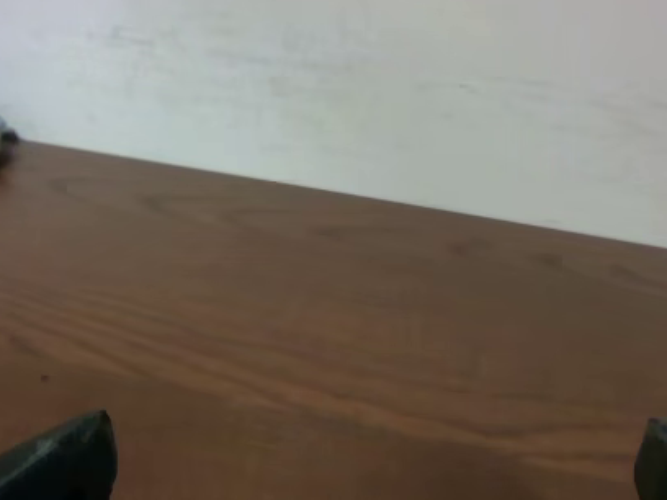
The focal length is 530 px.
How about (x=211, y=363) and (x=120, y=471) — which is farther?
(x=211, y=363)

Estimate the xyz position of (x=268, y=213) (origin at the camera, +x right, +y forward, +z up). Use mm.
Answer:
(-67, 575, 39)

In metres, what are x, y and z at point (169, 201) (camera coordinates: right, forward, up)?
(-0.174, 0.584, 0.051)

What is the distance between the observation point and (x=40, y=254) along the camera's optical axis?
0.477m

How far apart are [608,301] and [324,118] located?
13.95 inches

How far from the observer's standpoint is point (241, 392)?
34.0cm

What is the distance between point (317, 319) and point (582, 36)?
372 mm

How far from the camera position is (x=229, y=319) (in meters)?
0.408

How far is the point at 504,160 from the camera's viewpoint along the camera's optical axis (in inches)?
22.48

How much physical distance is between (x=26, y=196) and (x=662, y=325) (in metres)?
0.627

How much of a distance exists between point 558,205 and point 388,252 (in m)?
0.213

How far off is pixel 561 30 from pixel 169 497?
508 millimetres

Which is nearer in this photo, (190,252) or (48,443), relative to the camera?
(48,443)

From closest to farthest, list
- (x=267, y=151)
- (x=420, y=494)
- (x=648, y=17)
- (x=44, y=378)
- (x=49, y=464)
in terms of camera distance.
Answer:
(x=49, y=464) → (x=420, y=494) → (x=44, y=378) → (x=648, y=17) → (x=267, y=151)

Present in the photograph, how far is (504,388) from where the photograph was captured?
1.166 feet

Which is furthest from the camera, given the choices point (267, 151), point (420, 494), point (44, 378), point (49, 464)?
point (267, 151)

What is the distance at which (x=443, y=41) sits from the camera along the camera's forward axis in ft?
1.751

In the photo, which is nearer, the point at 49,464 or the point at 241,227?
the point at 49,464

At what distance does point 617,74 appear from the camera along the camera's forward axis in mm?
503

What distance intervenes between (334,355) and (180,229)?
0.236 m

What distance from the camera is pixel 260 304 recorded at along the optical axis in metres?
0.428

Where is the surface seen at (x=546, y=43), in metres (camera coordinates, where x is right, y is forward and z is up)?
(0.210, 0.509, 0.203)

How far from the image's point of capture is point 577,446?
313 mm
